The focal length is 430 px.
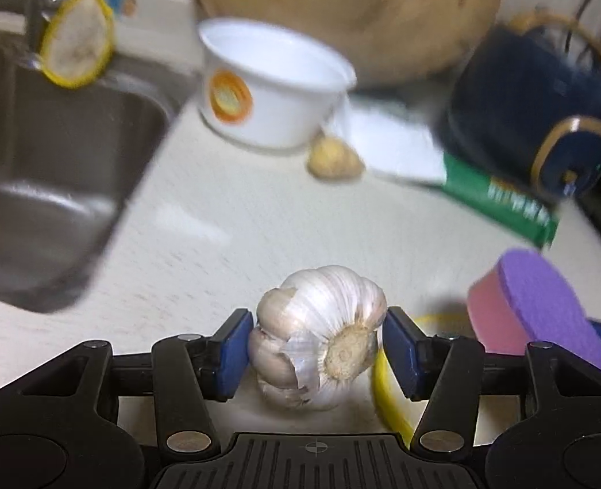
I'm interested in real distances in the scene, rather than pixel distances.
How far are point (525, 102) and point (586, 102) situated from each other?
0.072 metres

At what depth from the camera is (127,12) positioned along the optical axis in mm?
516

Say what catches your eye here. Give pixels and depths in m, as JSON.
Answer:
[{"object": "pale countertop", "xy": [210, 230], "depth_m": 0.278}, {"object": "blue rice cooker", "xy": [538, 110], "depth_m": 0.390}, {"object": "garlic bulb", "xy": [320, 335], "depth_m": 0.132}, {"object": "green wrapper", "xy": [503, 202], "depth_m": 0.405}, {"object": "white paper bowl", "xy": [273, 87], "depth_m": 0.316}, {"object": "purple-and-pink sponge", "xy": [538, 311], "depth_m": 0.181}]

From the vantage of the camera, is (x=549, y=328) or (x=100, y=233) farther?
(x=100, y=233)

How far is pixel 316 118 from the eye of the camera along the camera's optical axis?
1.170ft

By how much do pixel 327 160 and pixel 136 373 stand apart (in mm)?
283

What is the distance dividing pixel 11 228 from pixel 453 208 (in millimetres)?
536

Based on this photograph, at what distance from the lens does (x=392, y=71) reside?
0.502m

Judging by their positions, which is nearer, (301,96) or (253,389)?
(253,389)

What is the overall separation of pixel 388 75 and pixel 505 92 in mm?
155

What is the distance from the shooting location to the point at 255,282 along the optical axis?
0.846ft

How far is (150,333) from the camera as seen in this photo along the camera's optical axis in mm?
207

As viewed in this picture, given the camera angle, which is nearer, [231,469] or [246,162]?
[231,469]

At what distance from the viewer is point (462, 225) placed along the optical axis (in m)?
0.392

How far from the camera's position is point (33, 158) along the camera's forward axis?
19.52 inches

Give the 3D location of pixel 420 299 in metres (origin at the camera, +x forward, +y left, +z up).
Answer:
(0.292, -0.084, -0.039)

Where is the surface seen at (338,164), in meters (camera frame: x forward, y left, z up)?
(0.350, -0.031, 0.066)

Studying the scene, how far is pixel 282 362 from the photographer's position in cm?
12.7
